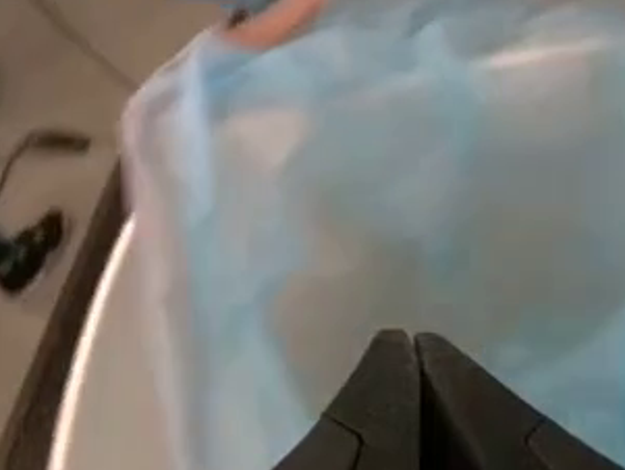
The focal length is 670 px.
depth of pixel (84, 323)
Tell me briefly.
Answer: About 0.95m from the camera.
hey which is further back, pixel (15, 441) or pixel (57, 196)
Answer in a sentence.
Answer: Pixel (57, 196) is the more distant one.
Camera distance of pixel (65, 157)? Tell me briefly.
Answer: Looks like 2.29m.
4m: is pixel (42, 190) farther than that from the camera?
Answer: No.
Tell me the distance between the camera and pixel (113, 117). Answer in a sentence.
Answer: Its depth is about 2.29m.
